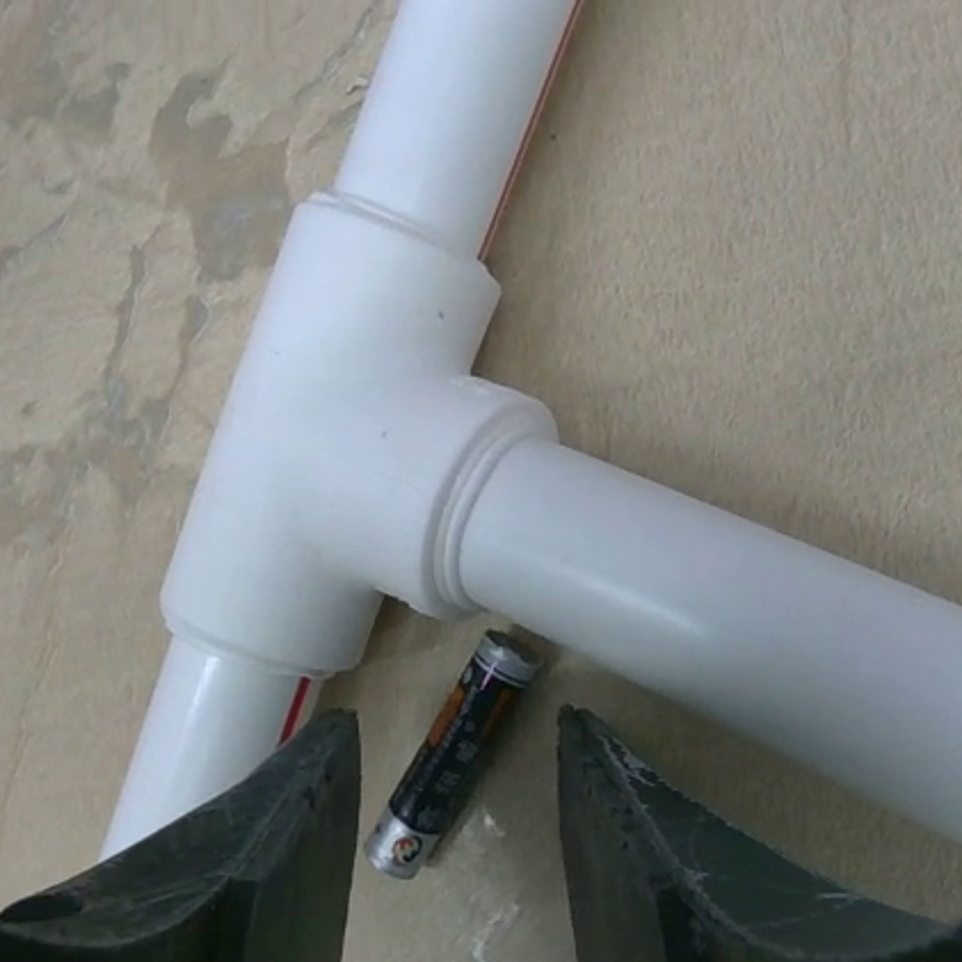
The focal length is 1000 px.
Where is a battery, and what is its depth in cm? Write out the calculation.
Position in the image: (426, 800)
Edges: (385, 874), (515, 643)
Apparent size = √((515 - 385)² + (874 - 643)²) = 265 px
Real size ≈ 4.3 cm
Depth = focal length × real size / apparent size = 1000 × 4.3 / 265 = 16.2 cm
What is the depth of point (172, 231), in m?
0.201
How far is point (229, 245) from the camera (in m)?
0.194
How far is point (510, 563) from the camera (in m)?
0.128
